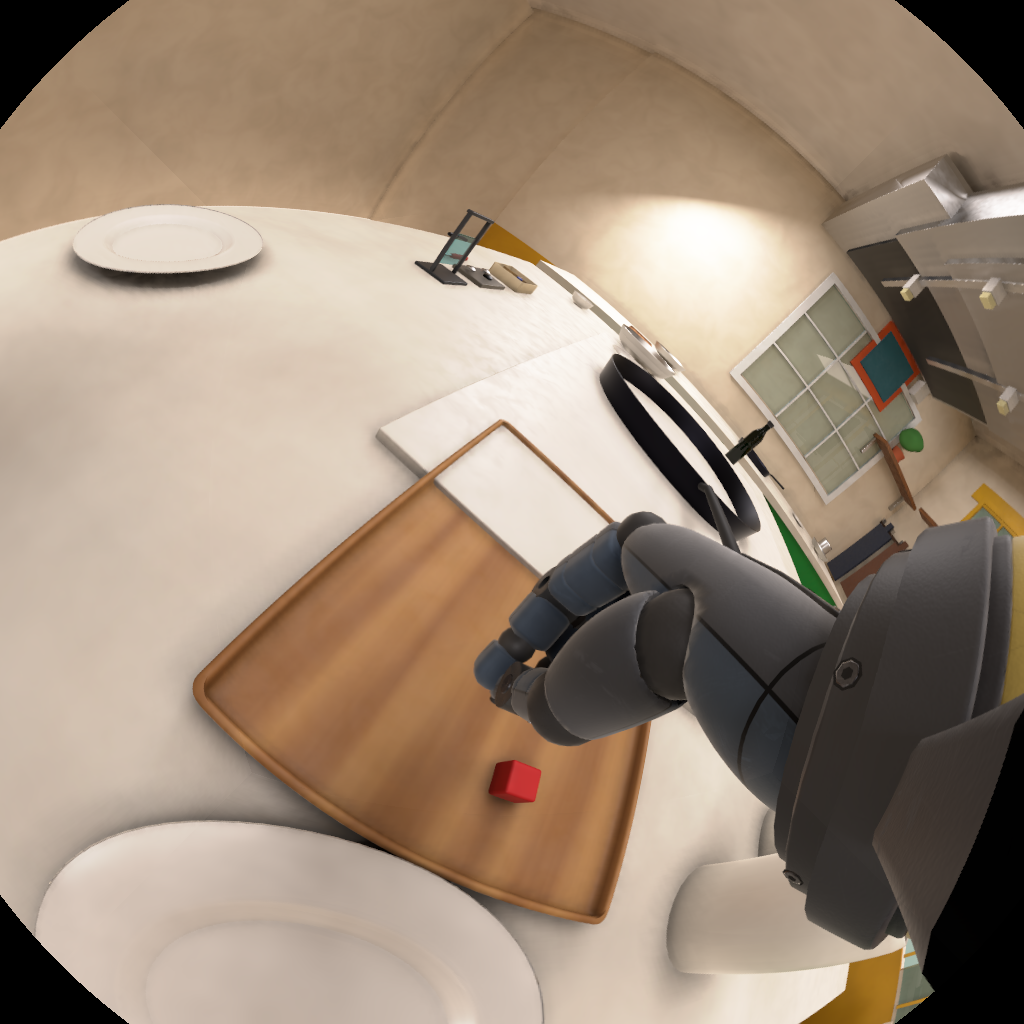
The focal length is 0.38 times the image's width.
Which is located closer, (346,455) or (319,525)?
(319,525)

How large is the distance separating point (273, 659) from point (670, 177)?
462.0 cm

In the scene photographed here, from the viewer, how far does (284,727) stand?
0.145m

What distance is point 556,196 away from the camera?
3.142 m

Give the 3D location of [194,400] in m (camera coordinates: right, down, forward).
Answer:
(-0.240, -0.084, 0.214)

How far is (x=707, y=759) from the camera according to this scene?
31.9cm

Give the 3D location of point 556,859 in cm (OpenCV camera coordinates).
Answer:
(2.8, 22.0, 17.2)

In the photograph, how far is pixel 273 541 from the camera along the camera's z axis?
0.206 metres

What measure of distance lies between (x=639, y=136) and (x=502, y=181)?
5.379 ft

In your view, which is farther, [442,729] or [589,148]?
[589,148]

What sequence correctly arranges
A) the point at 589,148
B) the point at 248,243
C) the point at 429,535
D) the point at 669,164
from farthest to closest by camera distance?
the point at 589,148
the point at 669,164
the point at 248,243
the point at 429,535

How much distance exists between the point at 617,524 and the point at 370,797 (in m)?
0.177

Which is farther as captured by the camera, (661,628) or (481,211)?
(481,211)

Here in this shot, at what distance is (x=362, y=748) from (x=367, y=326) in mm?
448

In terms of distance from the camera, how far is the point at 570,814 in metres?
0.200

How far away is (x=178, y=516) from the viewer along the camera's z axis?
16.9 cm

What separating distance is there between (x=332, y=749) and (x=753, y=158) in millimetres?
4949

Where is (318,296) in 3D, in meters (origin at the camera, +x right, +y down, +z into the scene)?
(-0.246, -0.274, 0.395)

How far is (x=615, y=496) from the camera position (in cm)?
51.2

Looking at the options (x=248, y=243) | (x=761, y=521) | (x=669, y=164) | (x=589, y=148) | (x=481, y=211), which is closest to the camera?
(x=248, y=243)

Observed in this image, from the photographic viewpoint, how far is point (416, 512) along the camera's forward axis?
11.32 inches

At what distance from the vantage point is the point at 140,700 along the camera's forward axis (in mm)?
106

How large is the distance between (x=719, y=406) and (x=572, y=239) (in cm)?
240.7
